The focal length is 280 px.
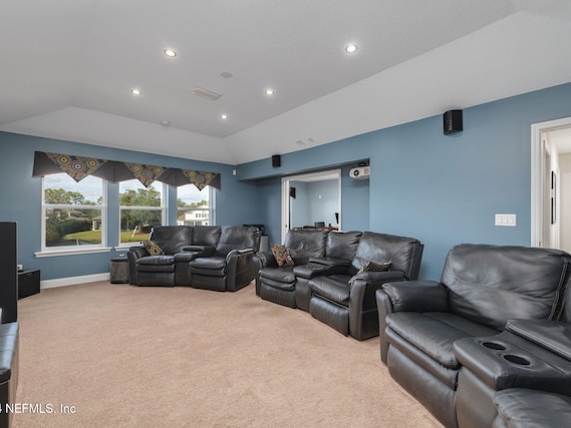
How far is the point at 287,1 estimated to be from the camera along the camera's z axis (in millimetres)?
2123

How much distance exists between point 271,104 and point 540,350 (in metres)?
4.04

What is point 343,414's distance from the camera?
67.7 inches

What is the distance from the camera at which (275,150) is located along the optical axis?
591 cm

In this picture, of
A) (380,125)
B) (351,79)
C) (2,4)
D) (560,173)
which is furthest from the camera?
(560,173)

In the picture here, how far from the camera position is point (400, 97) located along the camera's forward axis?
3496mm

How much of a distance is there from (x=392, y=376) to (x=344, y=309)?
851 millimetres

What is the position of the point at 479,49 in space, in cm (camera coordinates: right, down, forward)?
(183, -156, 261)

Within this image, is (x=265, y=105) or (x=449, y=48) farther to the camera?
(x=265, y=105)

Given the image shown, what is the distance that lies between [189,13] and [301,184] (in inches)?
320

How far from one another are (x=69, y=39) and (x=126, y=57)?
0.50 meters

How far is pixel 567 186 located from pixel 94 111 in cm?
909

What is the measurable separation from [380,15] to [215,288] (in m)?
4.09

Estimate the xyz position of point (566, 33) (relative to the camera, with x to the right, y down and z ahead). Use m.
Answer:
(2.29, -1.47, 2.25)

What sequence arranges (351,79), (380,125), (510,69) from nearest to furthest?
(510,69)
(351,79)
(380,125)

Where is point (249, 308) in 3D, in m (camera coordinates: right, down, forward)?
(-0.48, 1.26, 3.69)

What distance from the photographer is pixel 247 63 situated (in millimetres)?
3049

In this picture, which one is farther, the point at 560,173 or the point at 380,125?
the point at 560,173

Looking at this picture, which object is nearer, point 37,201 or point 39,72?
point 39,72

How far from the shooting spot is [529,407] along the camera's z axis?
1040 millimetres

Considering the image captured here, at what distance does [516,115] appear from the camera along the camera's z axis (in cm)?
294

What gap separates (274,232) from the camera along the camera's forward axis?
7083mm

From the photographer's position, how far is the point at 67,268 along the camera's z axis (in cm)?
484
